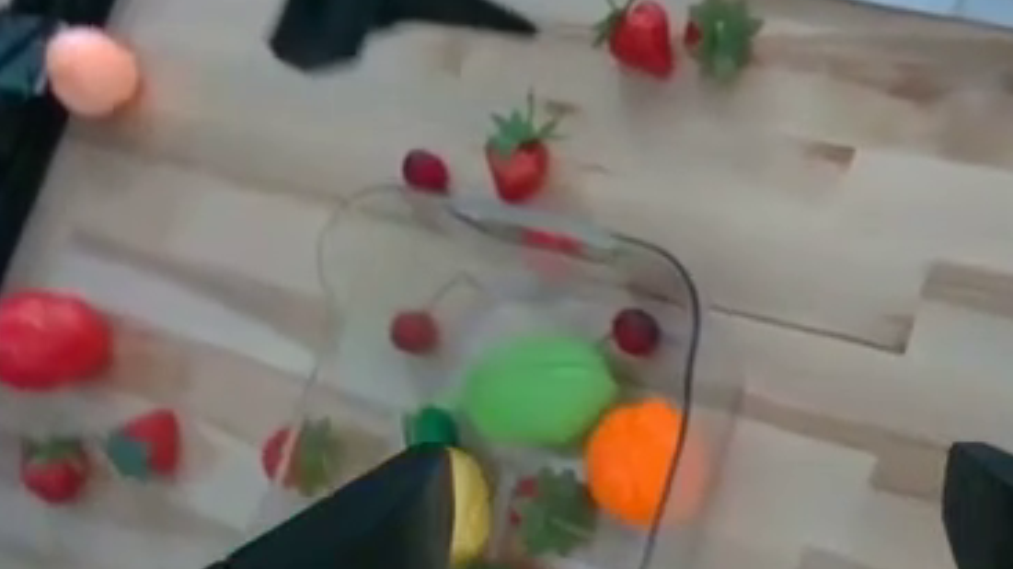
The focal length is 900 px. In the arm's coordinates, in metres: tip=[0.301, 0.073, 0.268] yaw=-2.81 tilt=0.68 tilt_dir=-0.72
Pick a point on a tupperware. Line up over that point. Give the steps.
Tupperware: at (685, 332)
Spot straight below the gripper: (922, 513)
Error right in the picture ≈ -0.100 m
Error up in the picture ≈ 0.082 m
Picture right, in the arm's axes = (cos(yaw), sin(yaw)) = (cos(-2.81), sin(-2.81)) = (-0.946, -0.326)
Picture up, in the arm's axes = (-sin(yaw), cos(yaw)) = (0.326, -0.946)
Move = error right · picture right + error up · picture up = -0.100 · (-0.946, -0.326) + 0.082 · (0.326, -0.946) = (0.121, -0.045) m
Target = tip + move = (0.301, 0.073) + (0.121, -0.045) = (0.422, 0.028) m
Length of the move = √(0.121² + (-0.045)²) = 0.129 m
Lined up to begin with (within 0.02 m)? 0.129 ≥ 0.02, so no
